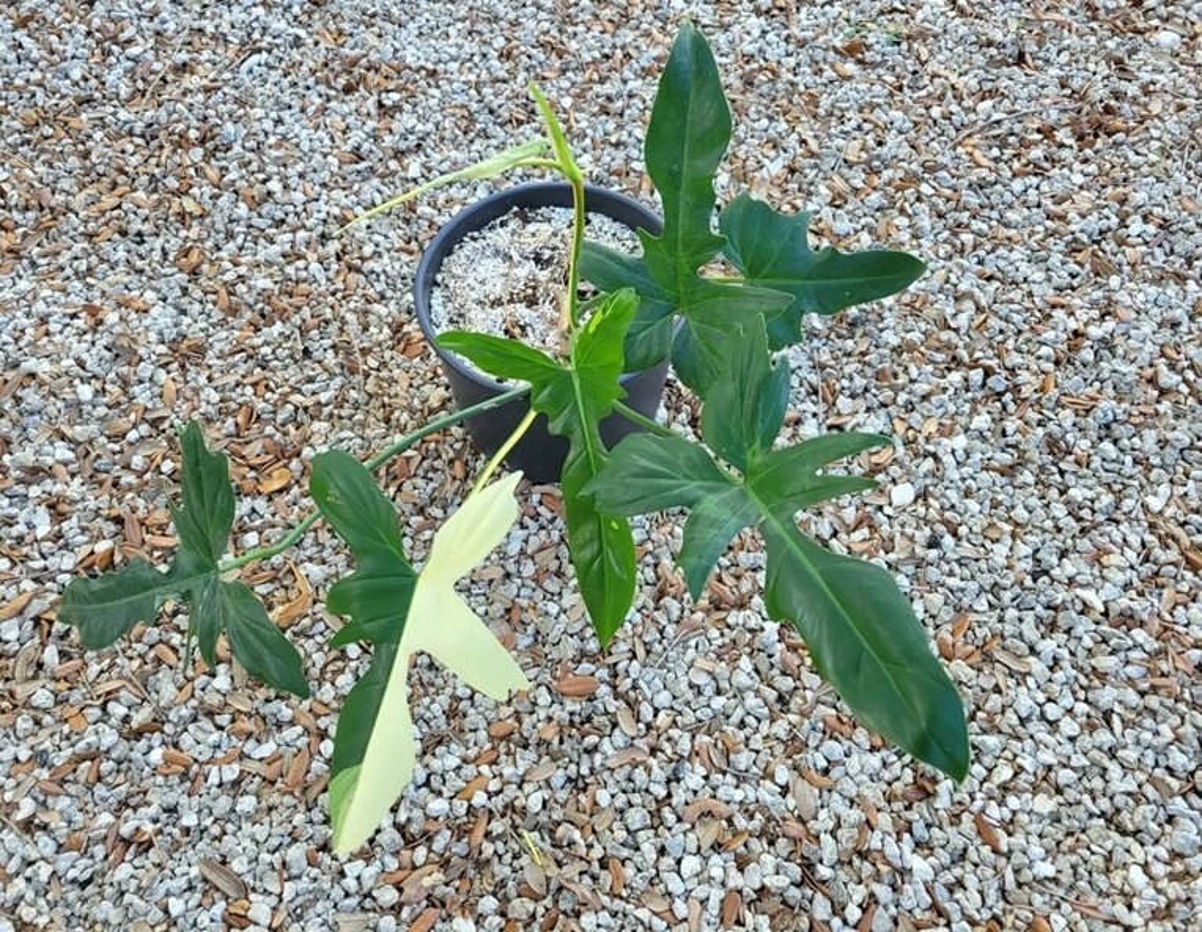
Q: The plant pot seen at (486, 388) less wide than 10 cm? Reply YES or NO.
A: NO
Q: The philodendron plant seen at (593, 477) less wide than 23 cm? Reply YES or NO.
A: NO
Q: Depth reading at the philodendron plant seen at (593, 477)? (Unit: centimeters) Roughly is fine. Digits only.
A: 94
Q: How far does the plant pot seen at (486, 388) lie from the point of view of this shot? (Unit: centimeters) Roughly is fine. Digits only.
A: 118
